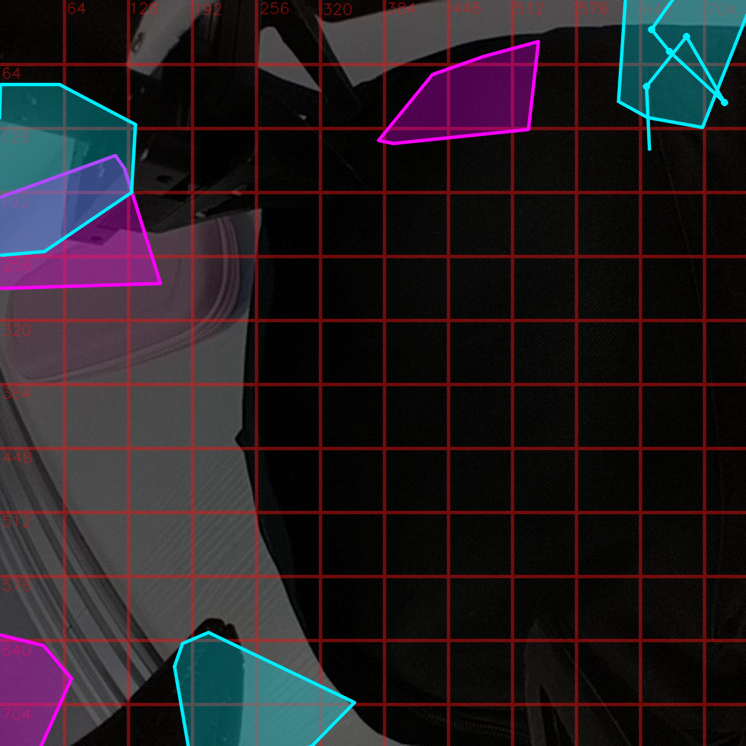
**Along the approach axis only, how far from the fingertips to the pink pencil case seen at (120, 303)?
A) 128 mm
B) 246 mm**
B) 246 mm

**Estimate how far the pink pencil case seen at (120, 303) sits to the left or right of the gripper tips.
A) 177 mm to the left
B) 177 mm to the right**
A) 177 mm to the left

